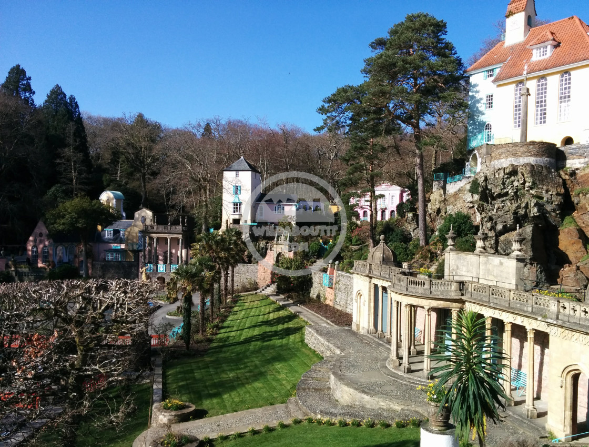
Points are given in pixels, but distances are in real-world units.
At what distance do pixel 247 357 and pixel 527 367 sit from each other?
57.8ft

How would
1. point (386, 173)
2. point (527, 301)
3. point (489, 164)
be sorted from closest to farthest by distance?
point (527, 301), point (489, 164), point (386, 173)

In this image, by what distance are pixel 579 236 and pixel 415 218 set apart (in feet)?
47.6

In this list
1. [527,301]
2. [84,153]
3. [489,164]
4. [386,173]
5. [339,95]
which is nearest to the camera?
[527,301]

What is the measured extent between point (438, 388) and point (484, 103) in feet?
111

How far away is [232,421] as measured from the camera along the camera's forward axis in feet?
63.7

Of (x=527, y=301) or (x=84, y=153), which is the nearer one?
(x=527, y=301)

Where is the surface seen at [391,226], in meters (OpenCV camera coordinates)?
(8.46, 0.28, 40.62)

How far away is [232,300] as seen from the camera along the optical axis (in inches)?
1726

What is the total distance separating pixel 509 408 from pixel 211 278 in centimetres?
2108

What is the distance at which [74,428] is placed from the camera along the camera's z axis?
1586cm

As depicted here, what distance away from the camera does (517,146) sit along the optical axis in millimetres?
30453

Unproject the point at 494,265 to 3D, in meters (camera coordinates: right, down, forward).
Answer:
(8.30, 1.75, 19.39)

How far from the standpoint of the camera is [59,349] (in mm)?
16734

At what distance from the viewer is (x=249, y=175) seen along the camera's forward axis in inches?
2201

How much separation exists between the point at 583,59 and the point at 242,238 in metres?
35.2

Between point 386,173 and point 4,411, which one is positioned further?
point 386,173

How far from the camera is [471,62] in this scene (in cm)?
6309

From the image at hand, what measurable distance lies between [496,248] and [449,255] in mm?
7764

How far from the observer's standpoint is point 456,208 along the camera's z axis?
3481 centimetres

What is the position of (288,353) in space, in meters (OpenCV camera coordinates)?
(-0.37, 8.04, 28.84)

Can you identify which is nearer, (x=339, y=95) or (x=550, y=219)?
(x=550, y=219)

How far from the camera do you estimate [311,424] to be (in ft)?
58.3
